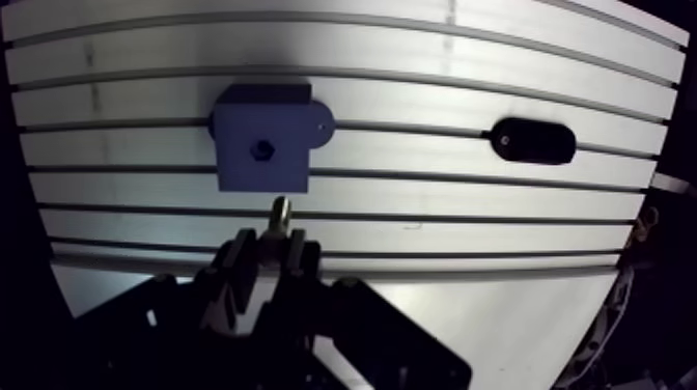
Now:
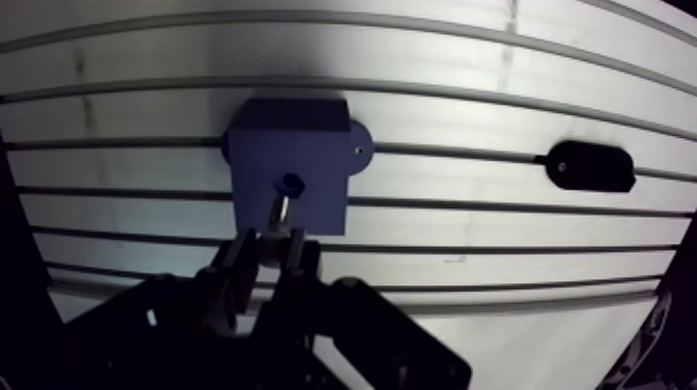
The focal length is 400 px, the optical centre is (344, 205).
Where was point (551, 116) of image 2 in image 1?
[493, 96]
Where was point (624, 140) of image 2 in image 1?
[565, 117]
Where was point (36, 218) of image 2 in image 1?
[43, 195]
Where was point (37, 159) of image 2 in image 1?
[48, 140]
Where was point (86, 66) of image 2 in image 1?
[95, 58]
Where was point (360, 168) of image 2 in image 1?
[323, 142]
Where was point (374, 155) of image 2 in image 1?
[336, 130]
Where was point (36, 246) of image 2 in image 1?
[41, 221]
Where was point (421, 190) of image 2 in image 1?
[378, 162]
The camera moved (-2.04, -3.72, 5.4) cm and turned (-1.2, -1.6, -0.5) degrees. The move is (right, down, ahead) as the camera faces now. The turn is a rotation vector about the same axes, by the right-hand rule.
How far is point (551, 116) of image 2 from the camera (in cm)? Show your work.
In image 1: (493, 96)
Lens distortion: too large to triangulate
Estimated depth ≈ 30.0 cm
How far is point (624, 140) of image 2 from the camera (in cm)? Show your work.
In image 1: (565, 117)
Lens distortion: too large to triangulate
Estimated depth ≈ 31.2 cm
